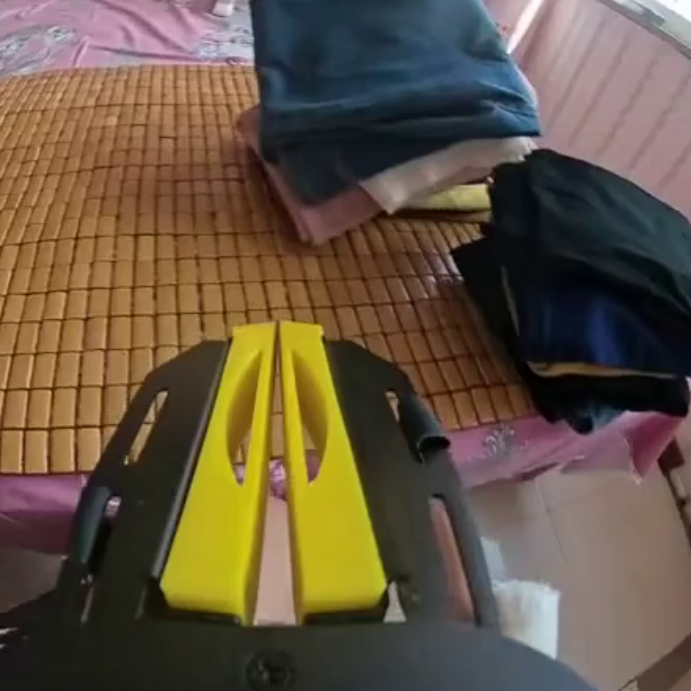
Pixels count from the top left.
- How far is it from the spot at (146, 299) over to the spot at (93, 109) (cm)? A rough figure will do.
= 44
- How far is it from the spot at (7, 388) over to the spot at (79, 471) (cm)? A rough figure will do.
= 10
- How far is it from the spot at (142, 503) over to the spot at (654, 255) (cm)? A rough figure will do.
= 43
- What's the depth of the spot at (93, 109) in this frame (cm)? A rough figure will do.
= 57
